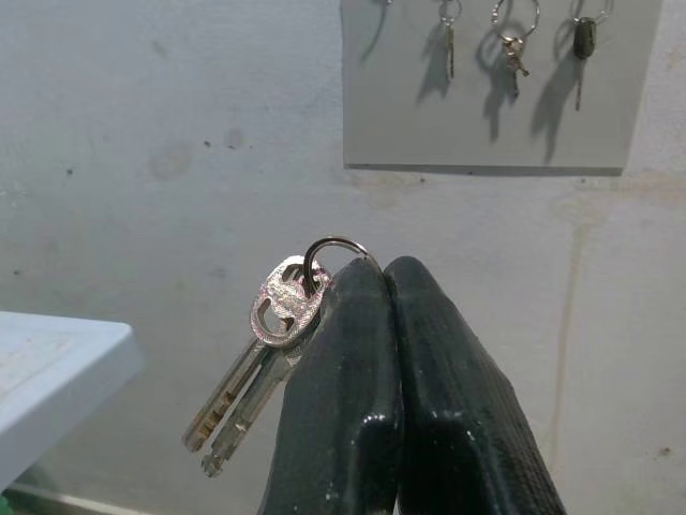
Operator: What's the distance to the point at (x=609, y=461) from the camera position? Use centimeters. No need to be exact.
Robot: 53
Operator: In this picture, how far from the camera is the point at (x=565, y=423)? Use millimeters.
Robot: 532
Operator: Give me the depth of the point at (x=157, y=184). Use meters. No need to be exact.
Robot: 0.58
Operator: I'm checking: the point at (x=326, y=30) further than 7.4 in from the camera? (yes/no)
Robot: yes
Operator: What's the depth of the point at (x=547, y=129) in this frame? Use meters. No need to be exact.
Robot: 0.42
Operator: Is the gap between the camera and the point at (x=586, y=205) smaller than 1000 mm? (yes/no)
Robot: yes
